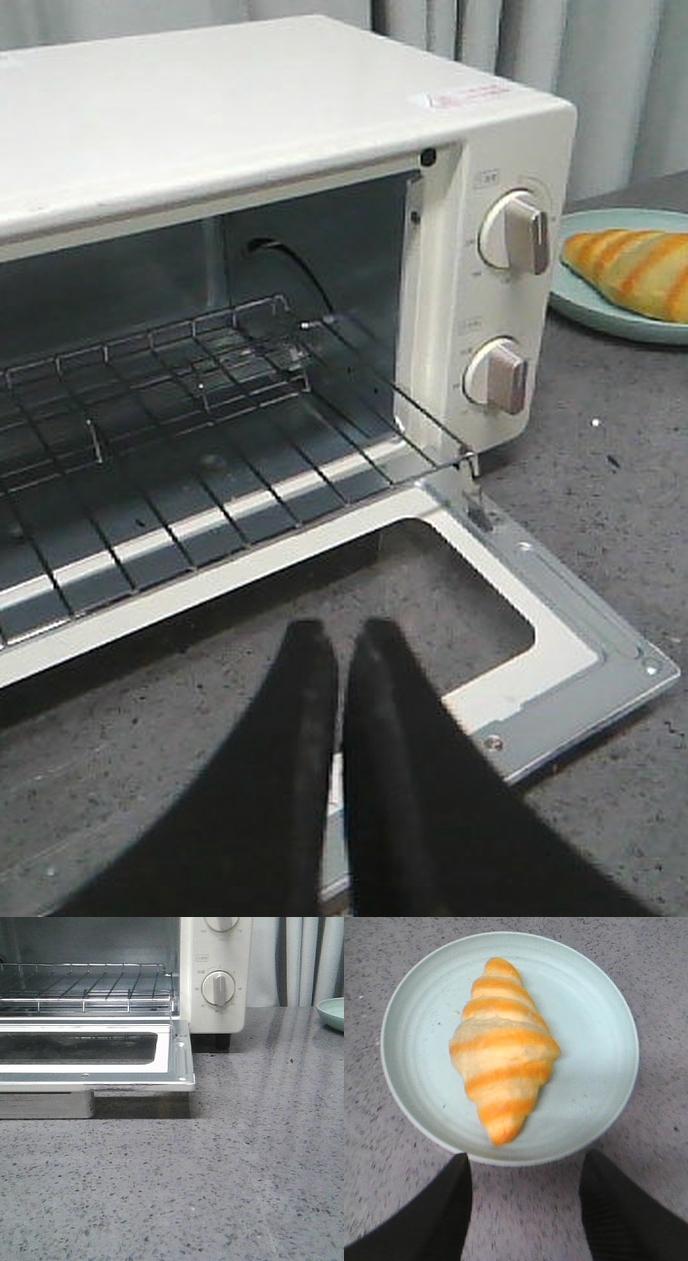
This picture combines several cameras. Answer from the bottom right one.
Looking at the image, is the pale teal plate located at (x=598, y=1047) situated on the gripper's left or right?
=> The answer is right.
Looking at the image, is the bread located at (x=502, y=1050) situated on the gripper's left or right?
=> The answer is left.
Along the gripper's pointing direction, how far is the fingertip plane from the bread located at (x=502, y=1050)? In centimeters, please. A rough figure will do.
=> Roughly 14 centimeters.
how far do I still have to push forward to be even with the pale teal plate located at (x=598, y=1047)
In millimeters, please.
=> The pale teal plate located at (x=598, y=1047): 198 millimeters.
